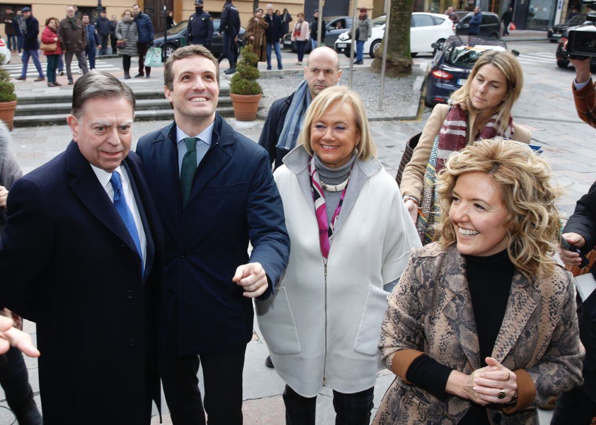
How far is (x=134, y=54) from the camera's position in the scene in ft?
43.8

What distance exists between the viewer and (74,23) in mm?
12938

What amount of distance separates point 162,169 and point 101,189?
0.40m

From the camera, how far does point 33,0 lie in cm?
2252

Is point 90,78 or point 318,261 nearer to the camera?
point 90,78

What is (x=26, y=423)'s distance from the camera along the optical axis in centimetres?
287

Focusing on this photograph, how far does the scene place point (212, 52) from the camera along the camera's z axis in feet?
60.2

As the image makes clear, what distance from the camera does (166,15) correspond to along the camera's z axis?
1941 centimetres

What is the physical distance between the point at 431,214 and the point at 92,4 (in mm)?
24345

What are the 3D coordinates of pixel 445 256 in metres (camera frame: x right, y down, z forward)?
(0.54, 0.16, 2.04)

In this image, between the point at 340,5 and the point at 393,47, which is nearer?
the point at 393,47

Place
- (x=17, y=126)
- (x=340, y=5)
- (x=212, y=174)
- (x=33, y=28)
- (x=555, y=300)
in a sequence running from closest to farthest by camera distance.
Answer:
(x=555, y=300), (x=212, y=174), (x=17, y=126), (x=33, y=28), (x=340, y=5)

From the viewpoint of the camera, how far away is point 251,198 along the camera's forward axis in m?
2.45

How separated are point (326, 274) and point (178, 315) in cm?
69

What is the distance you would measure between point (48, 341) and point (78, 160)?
0.71 m

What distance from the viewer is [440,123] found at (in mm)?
3379

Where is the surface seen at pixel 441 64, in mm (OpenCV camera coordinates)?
(2967, -3058, 11375)

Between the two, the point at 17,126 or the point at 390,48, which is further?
the point at 390,48

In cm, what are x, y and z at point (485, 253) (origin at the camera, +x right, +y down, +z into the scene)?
(67, 15, 198)

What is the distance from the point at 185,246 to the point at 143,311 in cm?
33

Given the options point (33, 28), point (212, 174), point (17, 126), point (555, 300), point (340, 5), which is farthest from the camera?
point (340, 5)

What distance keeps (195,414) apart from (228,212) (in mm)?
1111

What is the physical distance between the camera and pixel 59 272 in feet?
6.77
